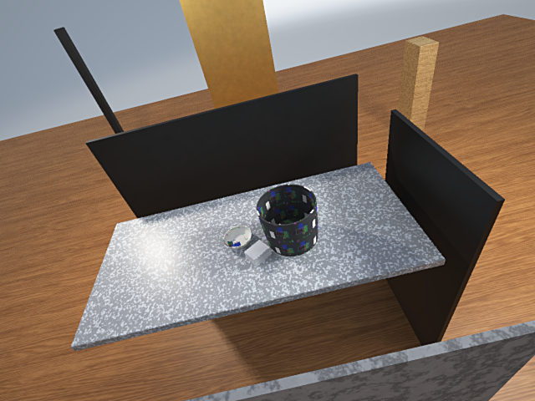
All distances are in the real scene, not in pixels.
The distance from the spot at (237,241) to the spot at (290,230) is 10.9 inches.
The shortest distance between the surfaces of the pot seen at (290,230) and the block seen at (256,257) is 0.4 inches.
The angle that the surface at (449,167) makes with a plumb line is 1 deg.
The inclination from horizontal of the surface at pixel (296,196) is 88 deg.
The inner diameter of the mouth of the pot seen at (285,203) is 7.6 inches.
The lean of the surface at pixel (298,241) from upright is 3 deg.
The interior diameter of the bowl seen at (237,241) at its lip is 4.1 inches.
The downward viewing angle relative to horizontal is 40 deg.
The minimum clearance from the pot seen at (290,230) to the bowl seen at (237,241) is 2.2 inches.
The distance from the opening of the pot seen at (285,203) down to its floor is 6.4 inches.
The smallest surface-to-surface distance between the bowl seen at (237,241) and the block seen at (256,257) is 1.3 inches.
